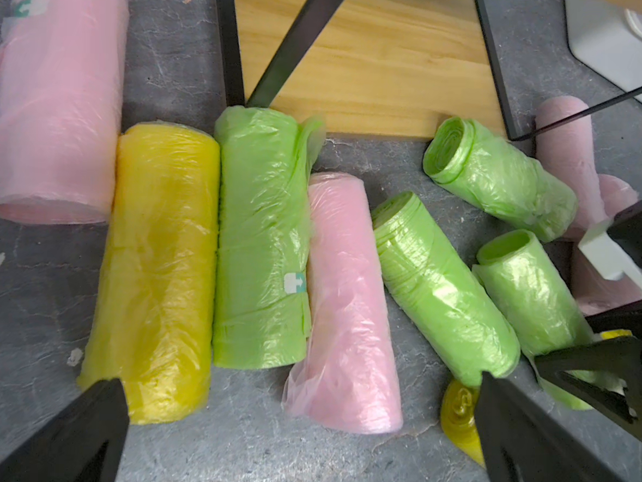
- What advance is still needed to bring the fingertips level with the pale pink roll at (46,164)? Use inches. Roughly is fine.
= 3
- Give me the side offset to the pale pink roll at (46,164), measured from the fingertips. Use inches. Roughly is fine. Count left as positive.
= +4
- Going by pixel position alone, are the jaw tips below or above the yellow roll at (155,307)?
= below
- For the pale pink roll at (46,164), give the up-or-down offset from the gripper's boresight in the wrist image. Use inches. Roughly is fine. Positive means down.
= -1
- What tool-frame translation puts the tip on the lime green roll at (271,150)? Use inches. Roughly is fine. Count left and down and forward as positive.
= (+1, -1, +5)
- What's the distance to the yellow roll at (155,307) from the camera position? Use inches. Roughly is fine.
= 7
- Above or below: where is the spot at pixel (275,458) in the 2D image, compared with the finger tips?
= below
